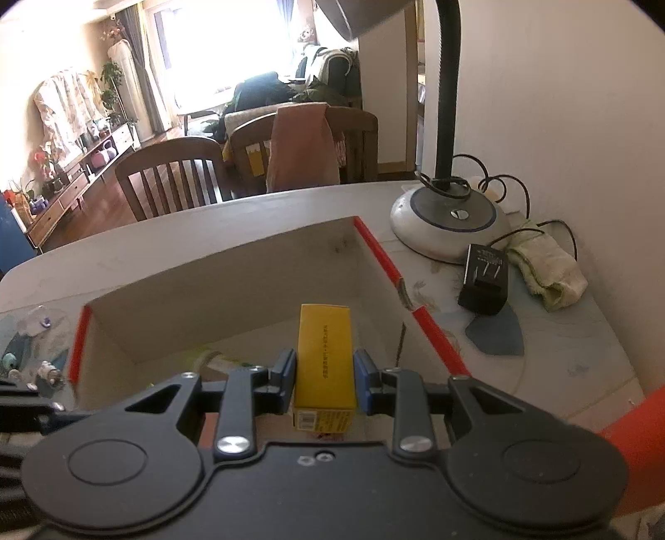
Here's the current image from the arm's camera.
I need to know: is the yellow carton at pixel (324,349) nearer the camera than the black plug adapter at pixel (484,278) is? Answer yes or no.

yes

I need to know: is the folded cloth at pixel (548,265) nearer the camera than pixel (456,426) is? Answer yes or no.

no

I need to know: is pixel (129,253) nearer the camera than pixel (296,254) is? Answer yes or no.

no

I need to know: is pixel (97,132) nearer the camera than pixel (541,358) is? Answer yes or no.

no

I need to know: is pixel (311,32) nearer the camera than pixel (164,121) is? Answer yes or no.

yes

